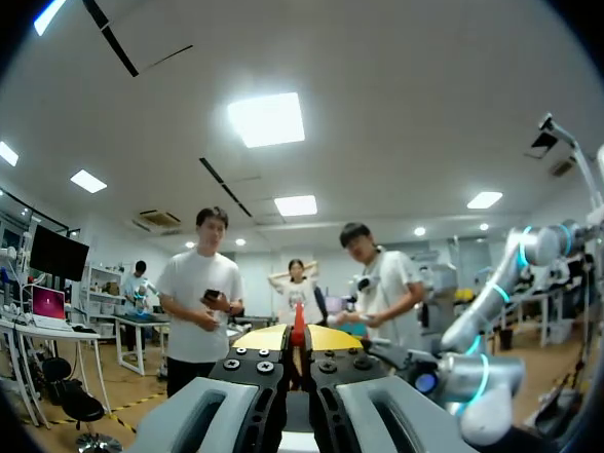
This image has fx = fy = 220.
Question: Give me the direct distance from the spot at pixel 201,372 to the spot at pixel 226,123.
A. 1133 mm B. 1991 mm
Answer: B

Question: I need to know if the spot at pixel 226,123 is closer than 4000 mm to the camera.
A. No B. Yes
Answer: B

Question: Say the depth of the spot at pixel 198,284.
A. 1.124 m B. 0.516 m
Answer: A

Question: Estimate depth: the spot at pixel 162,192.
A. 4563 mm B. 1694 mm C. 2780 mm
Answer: C

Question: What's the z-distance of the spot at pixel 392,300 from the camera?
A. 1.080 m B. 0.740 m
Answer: A

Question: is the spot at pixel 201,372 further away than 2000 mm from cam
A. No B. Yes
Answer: A

